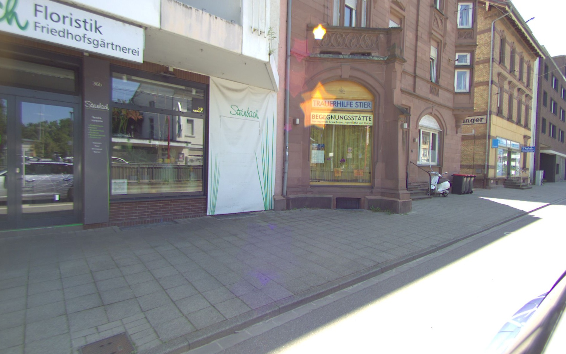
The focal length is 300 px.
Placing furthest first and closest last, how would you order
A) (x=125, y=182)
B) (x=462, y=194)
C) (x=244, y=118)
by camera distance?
(x=462, y=194), (x=244, y=118), (x=125, y=182)

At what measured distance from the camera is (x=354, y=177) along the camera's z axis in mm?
10189

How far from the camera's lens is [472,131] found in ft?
73.5

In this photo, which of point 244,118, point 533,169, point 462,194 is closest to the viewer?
point 244,118

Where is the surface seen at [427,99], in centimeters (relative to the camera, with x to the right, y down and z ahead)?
(695, -358, 1435)

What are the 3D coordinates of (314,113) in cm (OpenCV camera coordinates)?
(102, -194, 949)

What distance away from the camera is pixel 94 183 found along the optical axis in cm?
551

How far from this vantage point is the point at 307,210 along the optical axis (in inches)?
338

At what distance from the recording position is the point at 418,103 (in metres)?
13.7

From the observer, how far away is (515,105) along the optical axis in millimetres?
25203

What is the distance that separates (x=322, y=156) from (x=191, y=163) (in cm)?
418

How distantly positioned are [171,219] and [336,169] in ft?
17.9

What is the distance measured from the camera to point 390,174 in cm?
930

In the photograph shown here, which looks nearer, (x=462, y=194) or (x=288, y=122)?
(x=288, y=122)

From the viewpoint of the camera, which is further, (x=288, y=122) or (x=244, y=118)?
(x=288, y=122)

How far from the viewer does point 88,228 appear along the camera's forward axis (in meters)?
5.54

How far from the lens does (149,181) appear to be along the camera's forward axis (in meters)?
6.67

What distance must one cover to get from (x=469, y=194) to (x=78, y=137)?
16.9 metres

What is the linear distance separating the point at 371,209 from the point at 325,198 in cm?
144

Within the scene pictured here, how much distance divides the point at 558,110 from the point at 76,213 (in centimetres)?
5266

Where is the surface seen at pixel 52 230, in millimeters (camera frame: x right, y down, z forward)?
(-4060, 906, 5177)

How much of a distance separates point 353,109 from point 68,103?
24.7 ft

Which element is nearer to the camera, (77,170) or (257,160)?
(77,170)
